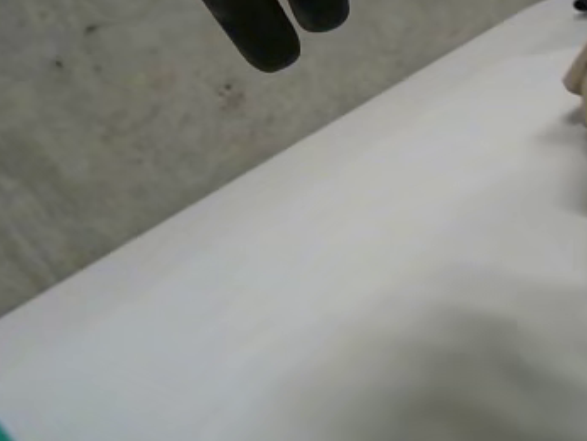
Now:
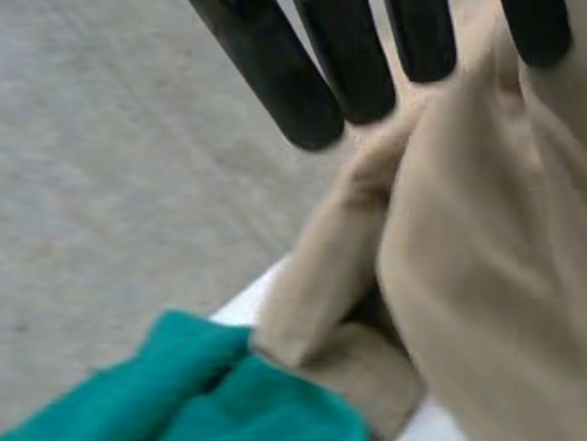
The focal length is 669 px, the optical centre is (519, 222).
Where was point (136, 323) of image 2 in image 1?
out of view
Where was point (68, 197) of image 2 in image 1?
out of view
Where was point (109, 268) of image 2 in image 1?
out of view
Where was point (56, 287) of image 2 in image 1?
out of view
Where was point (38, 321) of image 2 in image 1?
out of view
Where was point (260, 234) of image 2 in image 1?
[23, 255]
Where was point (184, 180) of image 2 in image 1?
out of view
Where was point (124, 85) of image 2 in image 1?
out of view
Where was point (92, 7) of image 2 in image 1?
out of view
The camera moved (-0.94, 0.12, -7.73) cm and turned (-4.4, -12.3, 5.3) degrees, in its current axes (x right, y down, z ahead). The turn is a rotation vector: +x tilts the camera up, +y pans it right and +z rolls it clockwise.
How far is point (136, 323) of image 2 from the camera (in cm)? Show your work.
In image 1: out of view, so can't triangulate
Depth by eye ≈ 63.1 cm
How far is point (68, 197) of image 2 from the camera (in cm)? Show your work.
In image 1: out of view, so can't triangulate
Depth by eye ≈ 59.2 cm
